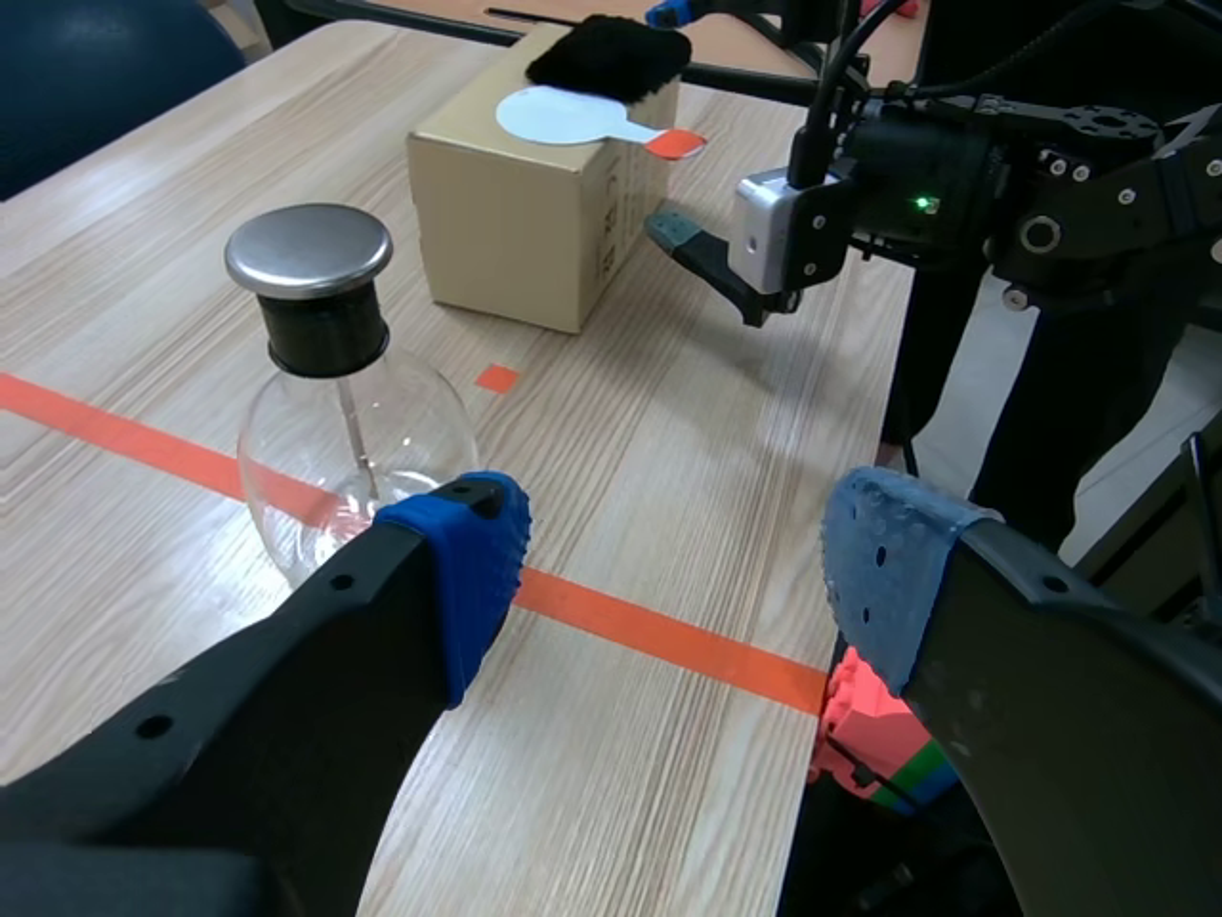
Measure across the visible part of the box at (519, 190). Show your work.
True size ≈ 13.2 cm
Opposite edges: (451, 99), (599, 296)
Size in the image = √((599 − 451)² + (296 − 99)²) = 246 px
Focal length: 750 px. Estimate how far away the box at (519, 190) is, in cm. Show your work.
Depth = focal length × true size / size in the image = 750 × 13.2 / 246 = 40.2 cm
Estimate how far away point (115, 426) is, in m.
0.379
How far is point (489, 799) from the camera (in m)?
0.273
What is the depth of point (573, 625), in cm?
32.1
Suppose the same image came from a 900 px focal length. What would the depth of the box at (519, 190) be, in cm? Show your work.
Depth = focal length × true size / size in the image = 900 × 13.2 / 246 = 48.3 cm
